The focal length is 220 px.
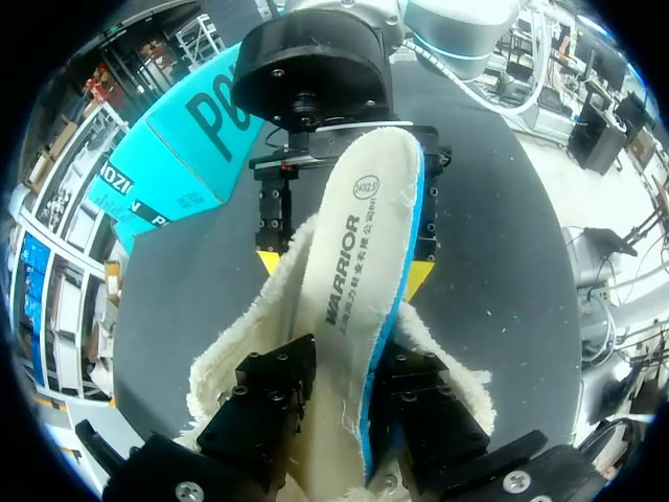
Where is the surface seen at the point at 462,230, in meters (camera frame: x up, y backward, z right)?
(0.022, -0.168, 0.105)

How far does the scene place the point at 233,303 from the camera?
0.604ft

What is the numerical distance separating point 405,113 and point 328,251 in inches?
10.20

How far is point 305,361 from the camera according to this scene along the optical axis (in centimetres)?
8.4

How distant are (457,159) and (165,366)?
0.404 metres

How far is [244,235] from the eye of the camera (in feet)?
0.694

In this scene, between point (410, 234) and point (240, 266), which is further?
point (240, 266)

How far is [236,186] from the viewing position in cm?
24.6

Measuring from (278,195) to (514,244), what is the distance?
0.651ft

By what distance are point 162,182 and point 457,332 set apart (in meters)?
0.317

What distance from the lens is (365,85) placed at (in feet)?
0.238

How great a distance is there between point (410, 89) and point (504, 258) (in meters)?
0.309

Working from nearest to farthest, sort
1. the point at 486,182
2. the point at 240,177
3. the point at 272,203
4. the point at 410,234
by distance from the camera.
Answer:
the point at 410,234 → the point at 272,203 → the point at 486,182 → the point at 240,177

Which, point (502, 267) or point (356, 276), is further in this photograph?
point (502, 267)

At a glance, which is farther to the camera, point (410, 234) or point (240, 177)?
point (240, 177)

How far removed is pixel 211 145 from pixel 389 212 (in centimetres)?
24.8

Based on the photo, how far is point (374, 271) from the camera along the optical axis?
0.293 feet

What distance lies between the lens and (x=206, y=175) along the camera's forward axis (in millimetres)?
208

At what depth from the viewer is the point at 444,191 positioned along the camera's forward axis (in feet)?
0.611

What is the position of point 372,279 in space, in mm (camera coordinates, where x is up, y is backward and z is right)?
(-9, -89, 14)

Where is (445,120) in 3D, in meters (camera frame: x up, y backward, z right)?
(0.182, -0.229, 0.142)

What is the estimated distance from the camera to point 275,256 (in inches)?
5.34

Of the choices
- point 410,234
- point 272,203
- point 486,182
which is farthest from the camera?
point 486,182
